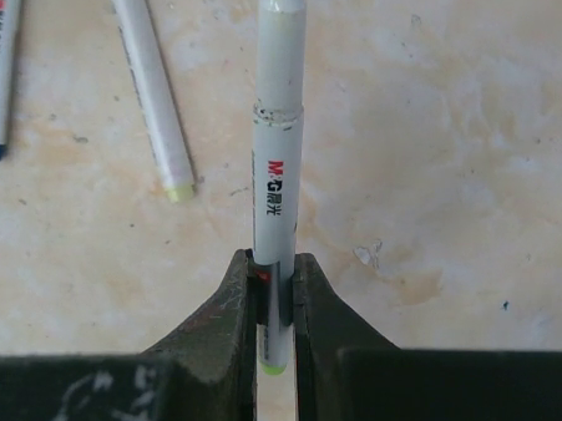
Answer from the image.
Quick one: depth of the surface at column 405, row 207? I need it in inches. About 7.9 inches
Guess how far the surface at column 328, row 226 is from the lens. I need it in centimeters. About 20.3 centimeters
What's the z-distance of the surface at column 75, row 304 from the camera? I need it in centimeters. About 21.6 centimeters
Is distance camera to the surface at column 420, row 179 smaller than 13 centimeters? No
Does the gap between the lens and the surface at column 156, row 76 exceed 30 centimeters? No
